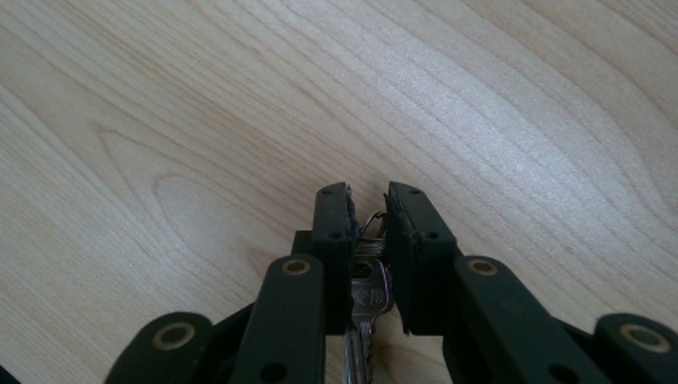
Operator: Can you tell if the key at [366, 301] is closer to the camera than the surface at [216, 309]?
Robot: yes
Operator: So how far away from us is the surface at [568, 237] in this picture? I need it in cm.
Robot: 11.3 centimetres
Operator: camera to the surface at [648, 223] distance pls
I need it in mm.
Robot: 110 millimetres
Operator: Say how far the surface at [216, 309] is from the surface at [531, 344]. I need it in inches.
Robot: 4.2 inches
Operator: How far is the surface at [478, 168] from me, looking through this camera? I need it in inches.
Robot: 4.5 inches
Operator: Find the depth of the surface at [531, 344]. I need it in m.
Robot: 0.051 metres
